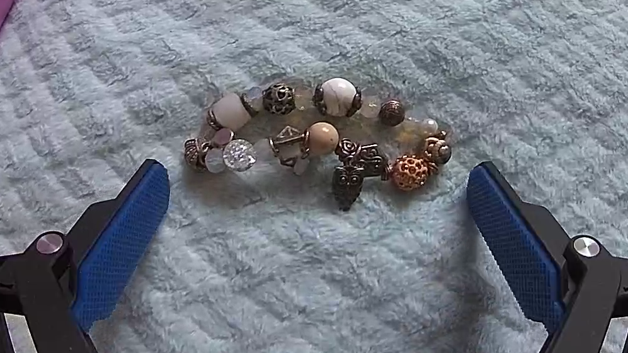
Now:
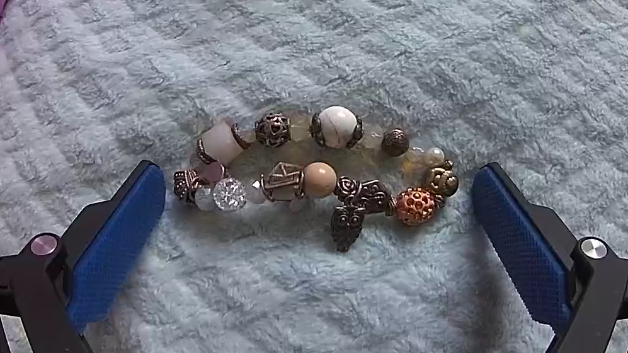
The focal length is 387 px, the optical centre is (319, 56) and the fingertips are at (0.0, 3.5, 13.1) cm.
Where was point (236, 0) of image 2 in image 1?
out of view
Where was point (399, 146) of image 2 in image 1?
[395, 116]
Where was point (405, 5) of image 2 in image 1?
out of view
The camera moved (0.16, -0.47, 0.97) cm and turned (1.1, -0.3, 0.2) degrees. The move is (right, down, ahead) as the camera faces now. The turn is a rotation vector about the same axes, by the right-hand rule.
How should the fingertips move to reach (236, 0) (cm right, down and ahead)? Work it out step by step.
Same point in image 1: out of view, so can't triangulate
Depth: about 14.0 cm
Right of the camera = (x - centre x) * depth / focal length = (236 - 319) * 14.0 / 387 = -3.0 cm
Down from the camera = (y - centre y) * depth / focal length = (0 - 56) * 14.0 / 387 = -2.0 cm
Offset = (right, down, depth) - fingertips = (-3.0, -2.0, 14.0) - (0.0, 3.5, 13.1) = (-3.0, -5.5, 0.9) cm
Between the fingers? no
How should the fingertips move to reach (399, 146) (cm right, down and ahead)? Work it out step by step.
Same point in image 1: (395, 116)
Lens distortion: small
Corrected for the turn = (395, 116) rotated by (-1.1, 0.3, -0.2) degrees = (398, 123)
Parallax in y = 123 - 146 = -23 px
Pixels from centre = 123 - 56 = 67 px
Depth = (focal length * move down - pixels from centre * move ahead) / parallax = (387 * (-0.47) - 67 * 0.97) / (-23) = (-181.89 - 64.99) / (-23) = -246.88 / (-23) = 10.7 cm
Right of the camera = (x - centre x) * depth / focal length = (399 - 319) * 10.7 / 387 = 2.2 cm
Down from the camera = (y - centre y) * depth / focal length = (146 - 56) * 10.7 / 387 = 2.5 cm
Offset = (right, down, depth) - fingertips = (2.2, 2.5, 10.7) - (0.0, 3.5, 13.1) = (2.2, -1.0, -2.4) cm
Between the fingers? maybe
